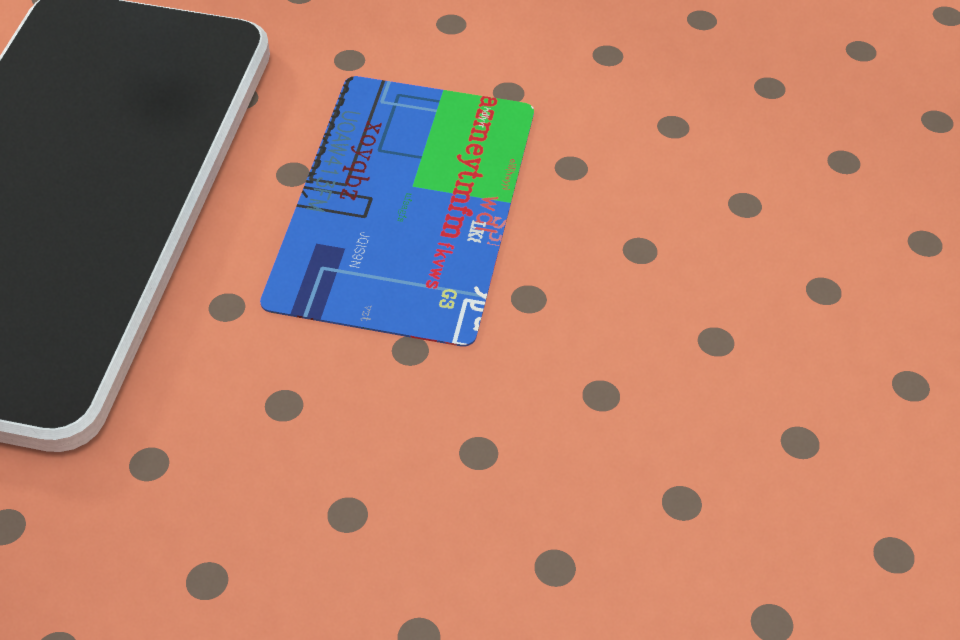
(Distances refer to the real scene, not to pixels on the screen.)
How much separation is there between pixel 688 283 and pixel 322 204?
0.096 m

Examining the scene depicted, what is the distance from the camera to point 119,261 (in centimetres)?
33.8

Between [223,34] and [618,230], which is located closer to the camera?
[618,230]

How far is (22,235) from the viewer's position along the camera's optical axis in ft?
1.122

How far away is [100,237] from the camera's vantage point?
0.342m

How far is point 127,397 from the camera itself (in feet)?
1.060

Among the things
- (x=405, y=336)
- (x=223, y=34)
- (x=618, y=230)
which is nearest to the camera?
(x=405, y=336)

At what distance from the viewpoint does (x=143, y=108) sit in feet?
1.215

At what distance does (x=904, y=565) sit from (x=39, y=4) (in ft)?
0.906

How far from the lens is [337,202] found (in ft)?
1.185

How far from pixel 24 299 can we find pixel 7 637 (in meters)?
0.083

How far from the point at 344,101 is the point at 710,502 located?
154mm

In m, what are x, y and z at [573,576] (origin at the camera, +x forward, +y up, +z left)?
(0.298, -0.055, -0.020)

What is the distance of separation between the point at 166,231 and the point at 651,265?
12.1 cm

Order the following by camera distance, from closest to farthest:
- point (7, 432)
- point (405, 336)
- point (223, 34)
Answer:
point (7, 432)
point (405, 336)
point (223, 34)

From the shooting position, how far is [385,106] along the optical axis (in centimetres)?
38.4

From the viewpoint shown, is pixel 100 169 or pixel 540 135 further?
pixel 540 135

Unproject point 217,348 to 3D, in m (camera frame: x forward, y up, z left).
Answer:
(0.332, -0.007, 0.063)

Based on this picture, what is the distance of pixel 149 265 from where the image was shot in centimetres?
33.7

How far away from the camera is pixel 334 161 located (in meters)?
0.370

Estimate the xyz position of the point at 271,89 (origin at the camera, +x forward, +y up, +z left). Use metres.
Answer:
(0.388, 0.064, 0.058)

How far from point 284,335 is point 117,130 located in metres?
0.078
